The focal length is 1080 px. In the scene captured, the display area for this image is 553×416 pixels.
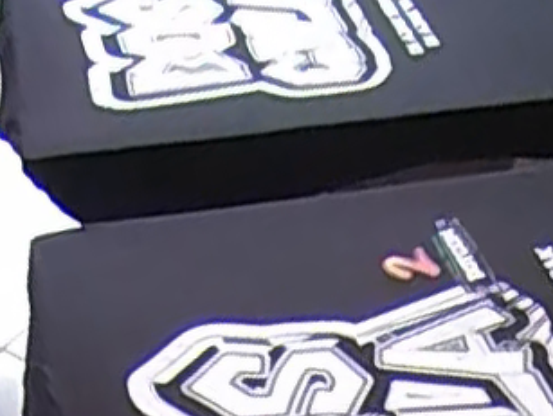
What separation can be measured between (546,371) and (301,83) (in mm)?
366

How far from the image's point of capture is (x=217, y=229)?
2.639 feet

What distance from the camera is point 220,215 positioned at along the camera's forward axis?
79.2cm

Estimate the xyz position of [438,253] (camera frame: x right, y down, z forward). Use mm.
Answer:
(113, 31, 752)

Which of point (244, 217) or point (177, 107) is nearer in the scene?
point (244, 217)

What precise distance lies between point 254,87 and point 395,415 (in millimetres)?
359

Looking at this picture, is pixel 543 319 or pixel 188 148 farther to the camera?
pixel 188 148

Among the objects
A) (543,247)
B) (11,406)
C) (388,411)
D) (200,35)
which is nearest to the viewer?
(388,411)

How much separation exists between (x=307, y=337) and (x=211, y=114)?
261 mm

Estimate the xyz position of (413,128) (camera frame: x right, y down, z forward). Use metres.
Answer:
(0.118, -0.068, 0.932)

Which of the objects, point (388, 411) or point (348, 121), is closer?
point (388, 411)

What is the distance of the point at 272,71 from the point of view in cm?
92.3

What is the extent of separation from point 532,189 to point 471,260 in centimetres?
8.8

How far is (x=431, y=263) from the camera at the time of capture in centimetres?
75.0

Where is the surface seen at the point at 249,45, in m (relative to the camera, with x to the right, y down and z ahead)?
(-0.025, -0.148, 0.997)

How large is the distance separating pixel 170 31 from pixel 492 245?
0.39m

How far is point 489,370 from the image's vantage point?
670 millimetres

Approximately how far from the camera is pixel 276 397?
650mm

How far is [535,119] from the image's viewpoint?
936mm

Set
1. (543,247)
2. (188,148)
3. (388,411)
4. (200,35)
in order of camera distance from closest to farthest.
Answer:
1. (388,411)
2. (543,247)
3. (188,148)
4. (200,35)

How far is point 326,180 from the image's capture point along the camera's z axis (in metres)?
0.93

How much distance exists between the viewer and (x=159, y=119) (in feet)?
2.82

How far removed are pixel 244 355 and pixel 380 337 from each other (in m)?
0.09
